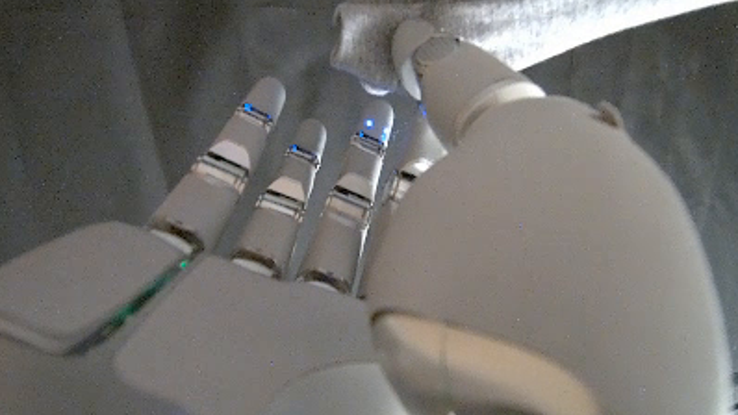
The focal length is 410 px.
**Question:** need distance the point at (8, 100) to the point at (727, 32)
Answer in inches. No need to be exact.
**Answer:** 34 inches.

**Question:** Straight-line distance, the point at (735, 86) to the point at (282, 75) (inches)? No need to be exact.
**Answer:** 26 inches.

**Question:** Depth-wise, which is further back, the point at (727, 32) or the point at (282, 75)?
**Answer:** The point at (727, 32).

**Question:** How far back from the lens is the point at (188, 62) (inches)? No need to be exact.
**Answer:** 14 inches.

**Question:** When you look at this picture and think about how far things are from the camera, which would you say is nearer, the point at (8, 100) or the point at (735, 86)?
**Answer:** The point at (8, 100).

**Question:** Is the separation between the point at (123, 182) and the camera under 7.5 inches? Reply YES or NO.
**Answer:** NO.

**Question:** How long would a straight line from the point at (123, 182) to the point at (88, 45) be (inches)? No need to be exact.
**Answer:** 5 inches.

**Question:** Estimate how far from the lens the point at (88, 45) is. Answer in inches. No need to be exact.
**Answer:** 13 inches.

